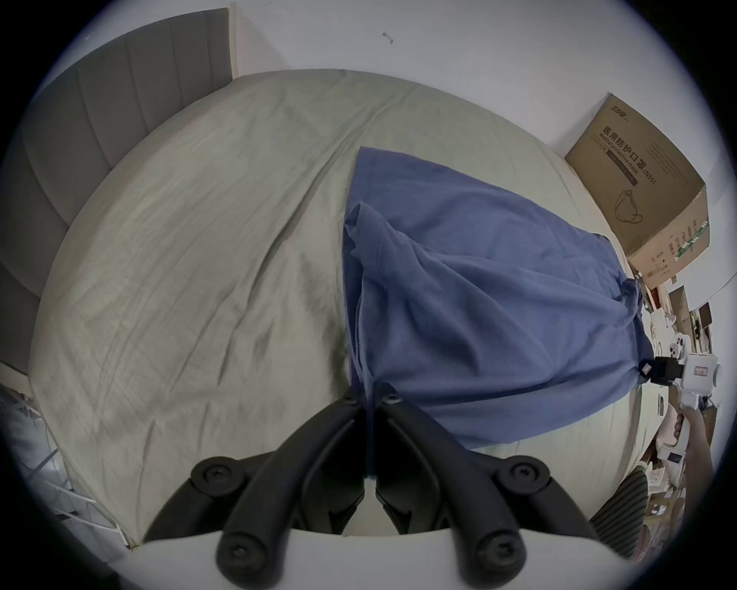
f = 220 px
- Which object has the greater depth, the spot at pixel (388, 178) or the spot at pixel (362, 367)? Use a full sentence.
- Of the spot at pixel (388, 178) and the spot at pixel (362, 367), the one farther from the camera is the spot at pixel (388, 178).
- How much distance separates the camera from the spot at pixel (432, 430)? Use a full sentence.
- The distance from the camera to the spot at pixel (432, 430) is 0.066 m.
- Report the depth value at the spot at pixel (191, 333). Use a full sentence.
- The spot at pixel (191, 333) lies at roughly 0.123 m from the camera.
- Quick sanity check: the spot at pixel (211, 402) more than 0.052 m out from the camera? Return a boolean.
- true
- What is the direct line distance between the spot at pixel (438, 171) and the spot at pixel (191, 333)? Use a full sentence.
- distance from the spot at pixel (438, 171) to the spot at pixel (191, 333) is roughly 0.302 m
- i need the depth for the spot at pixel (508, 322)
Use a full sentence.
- The range from the camera to the spot at pixel (508, 322) is 0.152 m.
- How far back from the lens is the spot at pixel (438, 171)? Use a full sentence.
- The spot at pixel (438, 171) has a depth from the camera of 0.234 m.
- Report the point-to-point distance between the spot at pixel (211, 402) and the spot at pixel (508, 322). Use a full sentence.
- The spot at pixel (211, 402) and the spot at pixel (508, 322) sit about 0.226 m from each other.
